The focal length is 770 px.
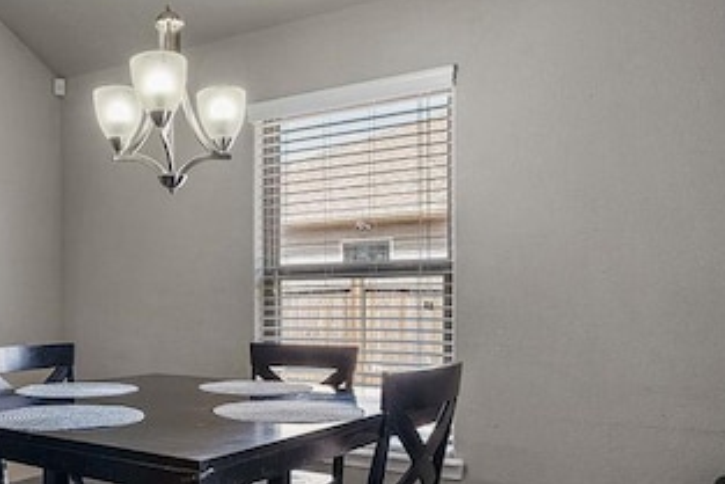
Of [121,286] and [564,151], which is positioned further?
[121,286]

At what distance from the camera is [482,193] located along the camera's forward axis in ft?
9.70

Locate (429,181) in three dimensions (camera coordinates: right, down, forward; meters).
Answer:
(0.24, -0.22, 3.09)

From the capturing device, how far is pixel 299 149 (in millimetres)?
3346

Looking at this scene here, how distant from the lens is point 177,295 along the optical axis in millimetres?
3546

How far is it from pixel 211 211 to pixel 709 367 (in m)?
2.05

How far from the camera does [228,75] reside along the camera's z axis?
352 cm

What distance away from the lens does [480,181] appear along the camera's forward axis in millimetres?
2962

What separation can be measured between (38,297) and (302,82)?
1.76m

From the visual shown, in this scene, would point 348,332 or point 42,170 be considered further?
point 42,170

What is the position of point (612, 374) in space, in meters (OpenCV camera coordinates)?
(0.81, 0.45, 2.70)

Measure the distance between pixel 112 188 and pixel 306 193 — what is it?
1113 mm

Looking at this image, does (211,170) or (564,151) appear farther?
(211,170)

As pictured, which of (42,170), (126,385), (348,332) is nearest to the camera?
(126,385)

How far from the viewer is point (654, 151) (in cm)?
270

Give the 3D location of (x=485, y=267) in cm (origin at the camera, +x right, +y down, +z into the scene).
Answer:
(43, 10, 293)

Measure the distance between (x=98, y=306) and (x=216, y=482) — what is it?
2.55 metres

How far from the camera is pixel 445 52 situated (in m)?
3.05

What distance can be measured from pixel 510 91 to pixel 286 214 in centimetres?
104

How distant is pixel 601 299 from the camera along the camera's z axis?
8.98 feet

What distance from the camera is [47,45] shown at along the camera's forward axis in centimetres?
375

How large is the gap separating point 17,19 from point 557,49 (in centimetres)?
248

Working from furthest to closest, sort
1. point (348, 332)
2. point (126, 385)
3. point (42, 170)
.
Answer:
point (42, 170), point (348, 332), point (126, 385)
